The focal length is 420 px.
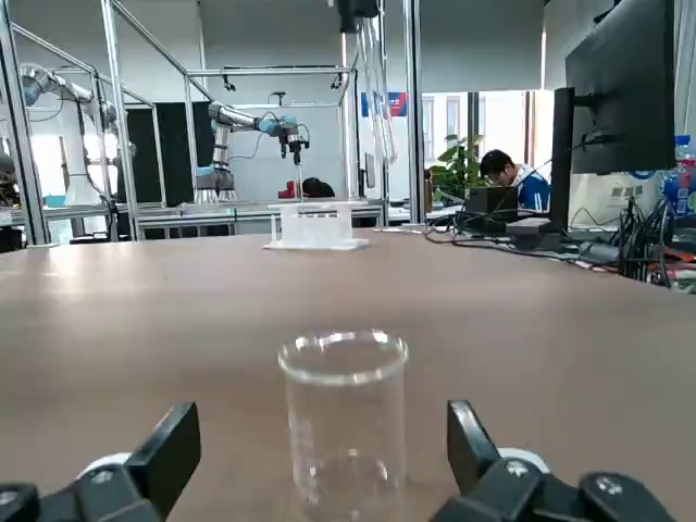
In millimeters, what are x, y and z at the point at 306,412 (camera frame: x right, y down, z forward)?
(-23, 79, 222)

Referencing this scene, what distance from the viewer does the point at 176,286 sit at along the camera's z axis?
1.917ft

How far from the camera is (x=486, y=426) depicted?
0.683 feet

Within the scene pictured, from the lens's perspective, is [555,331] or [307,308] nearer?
[555,331]

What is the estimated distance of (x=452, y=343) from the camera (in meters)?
0.324

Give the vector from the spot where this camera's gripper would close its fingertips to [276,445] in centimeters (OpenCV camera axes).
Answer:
(-2.6, 3.3, 4.5)

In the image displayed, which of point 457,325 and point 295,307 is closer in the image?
point 457,325

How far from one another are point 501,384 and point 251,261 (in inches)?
23.68

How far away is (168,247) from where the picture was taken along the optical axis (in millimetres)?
1095

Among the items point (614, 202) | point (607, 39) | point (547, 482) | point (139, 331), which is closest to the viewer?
point (547, 482)

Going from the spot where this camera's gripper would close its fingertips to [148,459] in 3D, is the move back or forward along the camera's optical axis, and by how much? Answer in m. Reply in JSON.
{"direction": "back", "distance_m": 0.048}

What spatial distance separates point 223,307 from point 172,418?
34.4 cm

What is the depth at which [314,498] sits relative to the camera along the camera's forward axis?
0.164 meters

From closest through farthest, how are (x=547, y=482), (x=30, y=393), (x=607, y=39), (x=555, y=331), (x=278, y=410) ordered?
1. (x=547, y=482)
2. (x=278, y=410)
3. (x=30, y=393)
4. (x=555, y=331)
5. (x=607, y=39)

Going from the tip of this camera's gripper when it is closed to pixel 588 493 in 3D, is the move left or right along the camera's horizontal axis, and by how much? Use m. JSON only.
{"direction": "right", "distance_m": 0.060}

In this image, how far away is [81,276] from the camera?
69.4cm

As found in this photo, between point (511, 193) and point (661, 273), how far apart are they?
58.8 cm

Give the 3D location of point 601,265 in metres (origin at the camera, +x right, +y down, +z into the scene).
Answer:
(0.352, 0.005, 0.584)

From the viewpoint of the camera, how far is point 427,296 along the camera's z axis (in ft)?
1.559

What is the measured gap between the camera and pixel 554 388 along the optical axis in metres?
0.244

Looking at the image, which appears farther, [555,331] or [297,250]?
[297,250]

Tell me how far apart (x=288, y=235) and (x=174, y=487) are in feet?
2.740

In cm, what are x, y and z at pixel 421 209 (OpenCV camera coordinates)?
(23.3, -17.3, 136.8)

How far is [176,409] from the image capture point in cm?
13.7

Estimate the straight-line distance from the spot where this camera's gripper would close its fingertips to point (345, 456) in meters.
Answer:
0.049

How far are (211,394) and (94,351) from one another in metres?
0.149

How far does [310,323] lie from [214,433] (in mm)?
184
